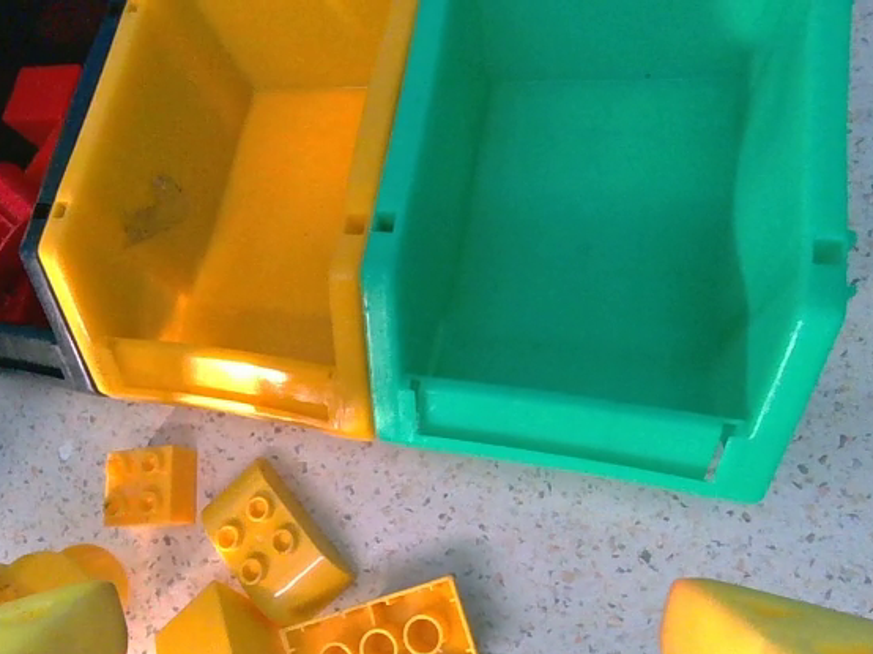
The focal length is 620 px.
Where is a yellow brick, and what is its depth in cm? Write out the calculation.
Position in the image: (287, 566)
Edges: (237, 575), (310, 518)
Size in pixels = √((310 - 237)² + (575 - 518)²) = 93 px
Actual size ≈ 3.4 cm
Depth = focal length · actual size / size in pixels = 620 · 3.4 / 93 = 22.7 cm
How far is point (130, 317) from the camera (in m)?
0.250
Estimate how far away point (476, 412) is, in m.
0.196
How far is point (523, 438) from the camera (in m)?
0.196
